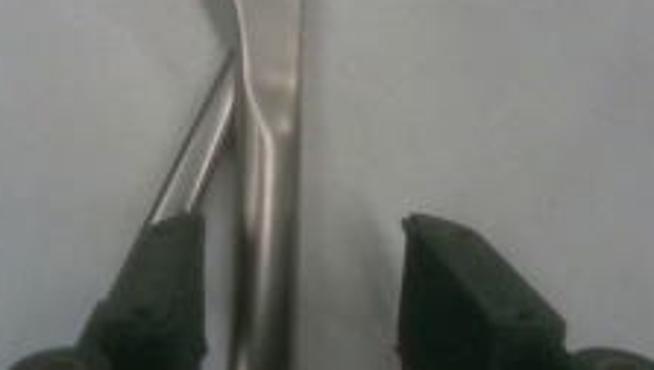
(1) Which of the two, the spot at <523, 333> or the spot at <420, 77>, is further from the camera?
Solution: the spot at <420, 77>
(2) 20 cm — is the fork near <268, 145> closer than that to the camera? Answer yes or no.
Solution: yes
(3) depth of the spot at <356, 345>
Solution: 11.8 cm
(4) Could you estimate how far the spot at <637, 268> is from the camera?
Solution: 12.5 cm
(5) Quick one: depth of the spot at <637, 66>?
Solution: 12.8 cm
